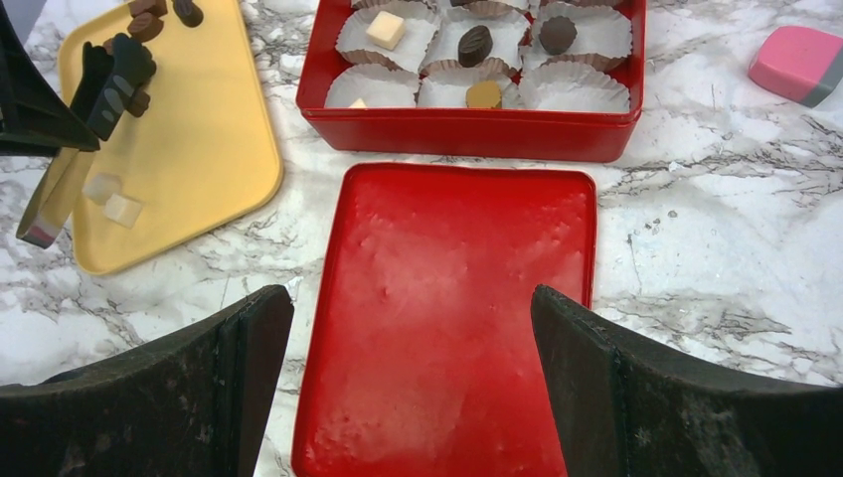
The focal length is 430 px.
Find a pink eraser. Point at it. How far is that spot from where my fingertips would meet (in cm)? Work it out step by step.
Where the fingertips would meet: pixel (408, 296), depth ≈ 14.9 cm
Pink eraser: pixel (797, 64), depth ≈ 29.6 cm
Forward = object depth - fingertip depth = 29.6 - 14.9 = 14.7 cm
Right of the fingertips ≈ 26.4 cm
Down from the fingertips ≈ -14.2 cm
Total distance = √(forward² + right² + down²) = √(14.7² + 26.4² + (-14.2)²) = 33.4 cm
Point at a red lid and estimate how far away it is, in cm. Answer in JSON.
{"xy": [425, 406], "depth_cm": 30.9}
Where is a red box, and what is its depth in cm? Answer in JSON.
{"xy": [496, 133], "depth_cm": 31.0}
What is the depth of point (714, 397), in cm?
5.5
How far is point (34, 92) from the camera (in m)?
0.33
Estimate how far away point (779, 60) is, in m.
0.30
